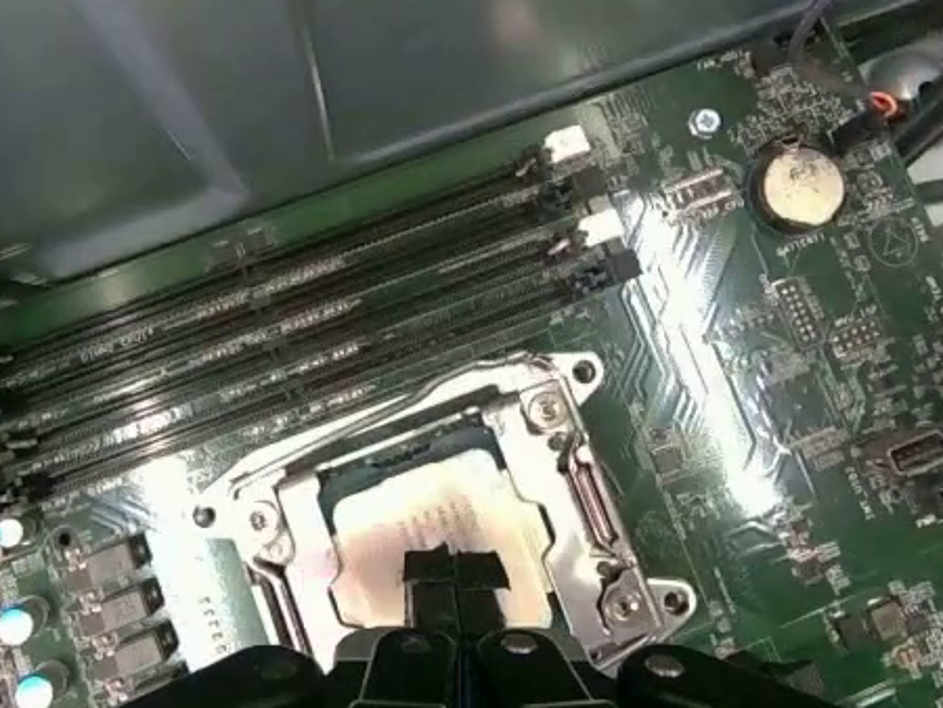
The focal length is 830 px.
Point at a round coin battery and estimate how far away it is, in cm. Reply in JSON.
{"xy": [795, 187], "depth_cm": 20.1}
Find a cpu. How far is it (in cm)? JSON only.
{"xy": [415, 528], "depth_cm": 18.6}
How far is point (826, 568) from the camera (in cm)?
19.3
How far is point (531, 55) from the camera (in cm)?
17.5
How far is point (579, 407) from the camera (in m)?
0.198
